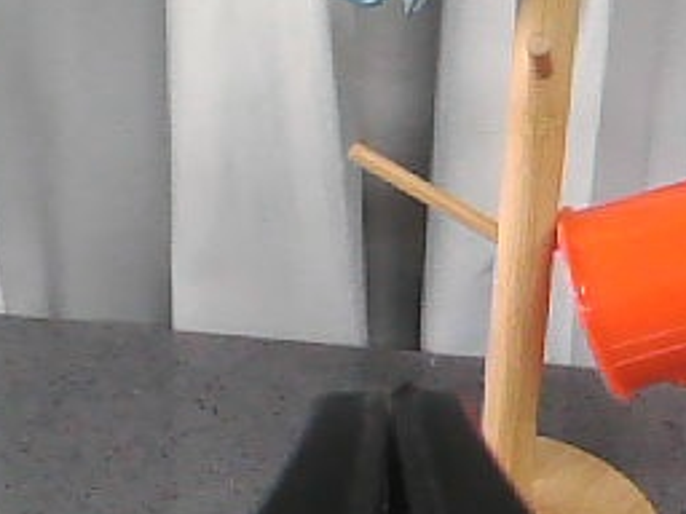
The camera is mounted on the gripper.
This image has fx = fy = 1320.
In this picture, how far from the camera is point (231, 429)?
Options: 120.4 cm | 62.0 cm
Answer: 62.0 cm
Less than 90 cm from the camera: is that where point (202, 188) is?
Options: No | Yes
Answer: Yes
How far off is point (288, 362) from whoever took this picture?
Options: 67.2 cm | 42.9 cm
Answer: 67.2 cm
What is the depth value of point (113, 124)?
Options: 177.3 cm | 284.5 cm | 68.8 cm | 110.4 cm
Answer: 68.8 cm
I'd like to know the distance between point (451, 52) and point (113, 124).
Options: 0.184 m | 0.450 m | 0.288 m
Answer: 0.184 m
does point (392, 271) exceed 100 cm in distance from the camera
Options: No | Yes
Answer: No
